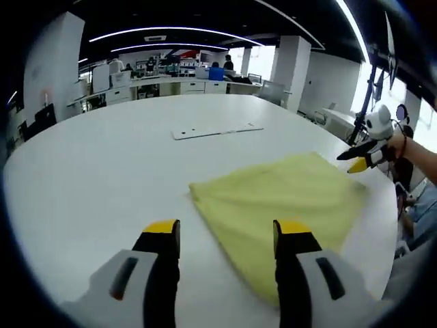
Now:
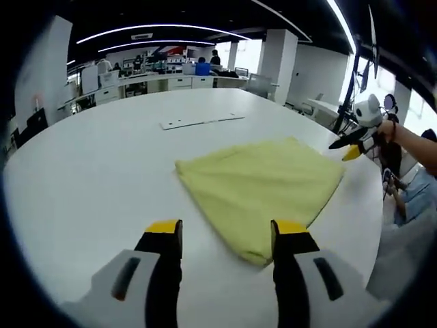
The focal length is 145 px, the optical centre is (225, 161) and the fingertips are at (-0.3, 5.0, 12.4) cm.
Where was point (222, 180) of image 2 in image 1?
[244, 208]
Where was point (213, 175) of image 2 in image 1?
[234, 202]
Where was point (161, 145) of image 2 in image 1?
[172, 159]
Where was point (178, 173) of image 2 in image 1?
[193, 198]
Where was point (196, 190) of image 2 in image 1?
[215, 222]
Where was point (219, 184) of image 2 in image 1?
[241, 215]
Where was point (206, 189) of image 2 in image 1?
[226, 221]
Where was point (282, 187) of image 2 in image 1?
[303, 213]
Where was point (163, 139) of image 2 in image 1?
[175, 150]
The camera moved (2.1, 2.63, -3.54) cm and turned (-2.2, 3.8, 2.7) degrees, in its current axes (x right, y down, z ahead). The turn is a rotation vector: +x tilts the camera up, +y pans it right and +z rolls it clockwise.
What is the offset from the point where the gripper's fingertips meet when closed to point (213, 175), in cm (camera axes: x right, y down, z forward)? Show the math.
In image 1: (234, 202)
Lens distortion: small
Without the rotation = (234, 202) rotated by (2.2, -3.8, -2.7) degrees = (226, 196)
Parallax in y = 196 - 175 = 21 px
Pixels from centre = 196 - 161 = 35 px
Depth = (focal length * move down - pixels from centre * move ahead) / parallax = (145 * 2.63 - 35 * (-3.54)) / 21 = (381.35 - (-123.9)) / 21 = 505.25 / 21 = 24.1 cm
Right of the camera = (x - centre x) * depth / focal length = (213 - 225) * 24.1 / 145 = -2.0 cm
Down from the camera = (y - centre y) * depth / focal length = (175 - 161) * 24.1 / 145 = 2.3 cm
From the fingertips = (right, down, depth) - fingertips = (-2.0, 2.3, 24.1) - (-0.3, 5.0, 12.4) = (-1.7, -2.7, 11.7) cm
If I closed now, would that point be between the fingertips? no
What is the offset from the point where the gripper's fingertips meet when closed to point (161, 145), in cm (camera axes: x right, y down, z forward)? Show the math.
In image 1: (172, 159)
Lens distortion: too large to triangulate
Depth by eye ~ 30.0 cm
Right of the camera ~ -14.2 cm
Down from the camera ~ -3.4 cm
From the fingertips = (right, down, depth) - fingertips = (-14.2, -3.4, 30.0) - (-0.3, 5.0, 12.4) = (-13.9, -8.4, 17.6) cm
If I closed now, would that point be between the fingertips? no
